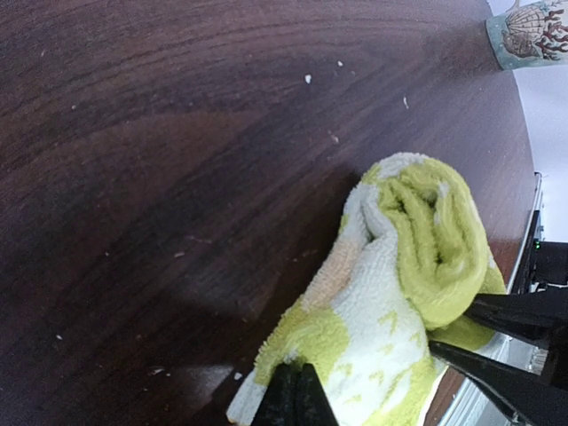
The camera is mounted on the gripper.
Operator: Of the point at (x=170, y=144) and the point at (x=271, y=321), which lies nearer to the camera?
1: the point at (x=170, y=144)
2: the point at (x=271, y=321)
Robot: 1: the point at (x=170, y=144)
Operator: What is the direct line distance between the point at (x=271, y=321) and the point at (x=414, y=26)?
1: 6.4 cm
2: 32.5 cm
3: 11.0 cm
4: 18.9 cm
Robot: 4: 18.9 cm
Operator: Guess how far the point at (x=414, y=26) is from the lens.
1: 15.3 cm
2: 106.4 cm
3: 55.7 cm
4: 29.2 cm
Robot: 1: 15.3 cm
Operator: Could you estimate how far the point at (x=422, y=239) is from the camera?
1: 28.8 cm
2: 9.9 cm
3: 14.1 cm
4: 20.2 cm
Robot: 2: 9.9 cm
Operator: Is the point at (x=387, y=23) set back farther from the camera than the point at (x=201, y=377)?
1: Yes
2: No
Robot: 1: Yes
